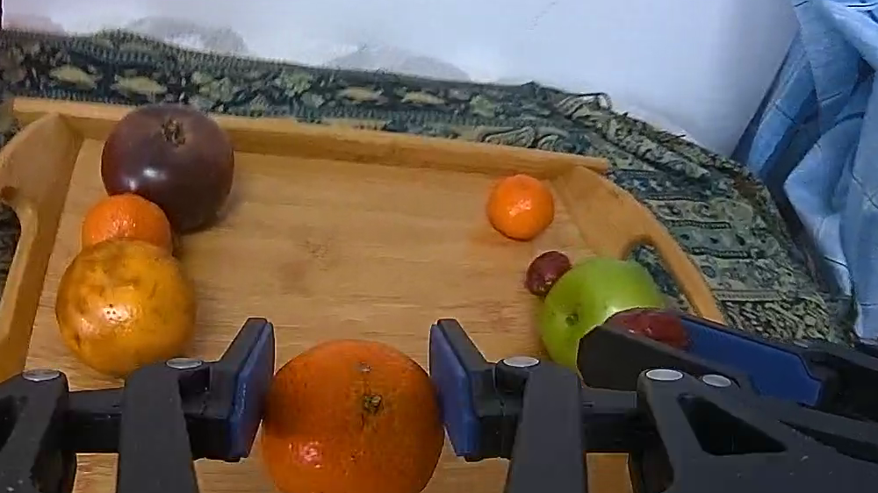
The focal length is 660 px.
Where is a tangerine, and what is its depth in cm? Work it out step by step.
Location: (521, 202)
Edge pixels: (506, 235), (535, 177)
Size in the image = √((535 - 506)² + (235 - 177)²) = 65 px
True size ≈ 3.6 cm
Depth = focal length · true size / size in the image = 660 · 3.6 / 65 = 36.6 cm
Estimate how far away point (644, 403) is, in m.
0.089
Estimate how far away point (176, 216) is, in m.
0.294
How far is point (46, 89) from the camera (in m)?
0.402
